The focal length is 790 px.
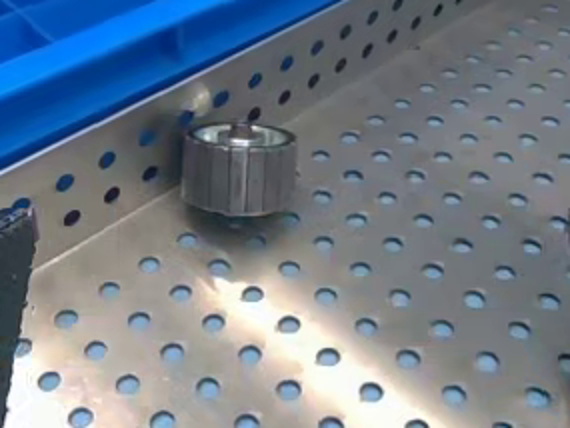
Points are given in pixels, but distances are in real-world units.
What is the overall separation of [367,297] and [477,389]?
4.1 centimetres

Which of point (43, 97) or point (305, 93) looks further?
point (305, 93)

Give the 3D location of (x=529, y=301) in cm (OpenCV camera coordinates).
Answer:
(7.4, 2.6, 25.1)

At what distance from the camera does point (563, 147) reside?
1.008 feet

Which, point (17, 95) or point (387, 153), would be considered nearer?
point (17, 95)

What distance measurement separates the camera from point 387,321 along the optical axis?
0.792 feet

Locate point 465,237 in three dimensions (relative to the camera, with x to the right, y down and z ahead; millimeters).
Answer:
(59, 7, 268)

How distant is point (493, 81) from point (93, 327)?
19.8 cm

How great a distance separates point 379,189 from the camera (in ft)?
0.92

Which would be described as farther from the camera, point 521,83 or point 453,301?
point 521,83

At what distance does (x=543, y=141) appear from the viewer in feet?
1.01

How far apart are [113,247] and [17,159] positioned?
0.04 metres

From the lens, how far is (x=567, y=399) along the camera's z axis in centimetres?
22.6

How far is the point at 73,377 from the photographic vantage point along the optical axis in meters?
0.22

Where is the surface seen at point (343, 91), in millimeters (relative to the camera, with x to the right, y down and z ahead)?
(23, -50, 322)

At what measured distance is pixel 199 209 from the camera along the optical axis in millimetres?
269

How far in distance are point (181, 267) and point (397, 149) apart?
97 millimetres

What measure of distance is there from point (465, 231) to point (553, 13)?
164mm

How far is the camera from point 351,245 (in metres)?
0.26

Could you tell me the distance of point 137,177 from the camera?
25.8cm

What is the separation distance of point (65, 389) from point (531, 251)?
155mm
